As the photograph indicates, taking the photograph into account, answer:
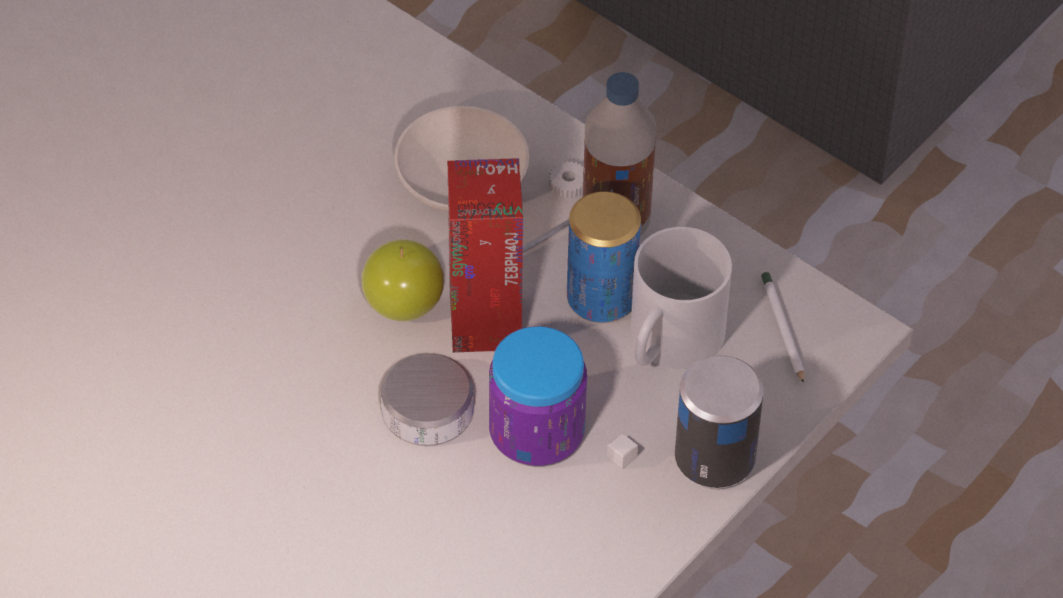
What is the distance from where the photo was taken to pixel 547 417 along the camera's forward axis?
2711 mm

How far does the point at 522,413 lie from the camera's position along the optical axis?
270.9 centimetres

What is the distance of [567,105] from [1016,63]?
0.613 m

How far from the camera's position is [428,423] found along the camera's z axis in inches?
108.73

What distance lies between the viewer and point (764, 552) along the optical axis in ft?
11.930

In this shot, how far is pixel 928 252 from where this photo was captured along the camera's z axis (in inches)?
154.42

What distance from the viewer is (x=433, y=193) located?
9.736 feet

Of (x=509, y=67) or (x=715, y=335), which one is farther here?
(x=509, y=67)

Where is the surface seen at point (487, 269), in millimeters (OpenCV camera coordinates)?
(-39, -26, 2757)

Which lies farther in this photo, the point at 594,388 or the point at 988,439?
the point at 988,439

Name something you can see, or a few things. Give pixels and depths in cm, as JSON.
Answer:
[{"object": "bowl", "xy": [453, 142], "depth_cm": 300.3}]

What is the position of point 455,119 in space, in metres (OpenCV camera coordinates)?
(-0.074, -0.177, 3.001)

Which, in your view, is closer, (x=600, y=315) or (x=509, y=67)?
(x=600, y=315)

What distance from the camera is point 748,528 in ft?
11.999

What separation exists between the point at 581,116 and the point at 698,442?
1402 millimetres

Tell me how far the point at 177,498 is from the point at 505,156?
0.495m

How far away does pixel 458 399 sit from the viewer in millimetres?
2777

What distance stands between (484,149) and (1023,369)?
106.9cm
